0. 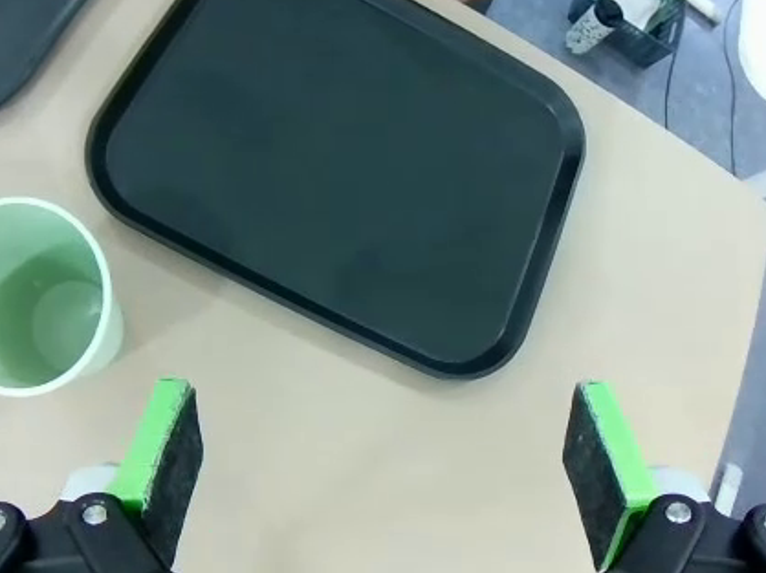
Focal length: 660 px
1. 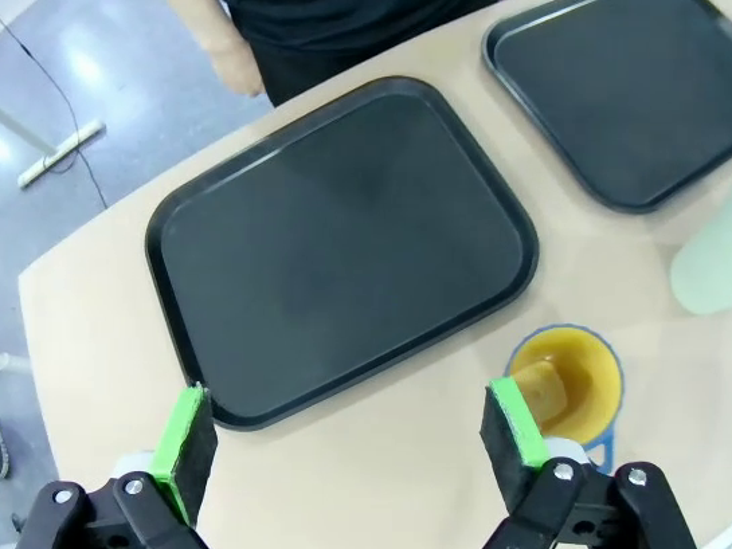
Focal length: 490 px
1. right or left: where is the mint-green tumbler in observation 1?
right
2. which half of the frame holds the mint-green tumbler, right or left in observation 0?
left
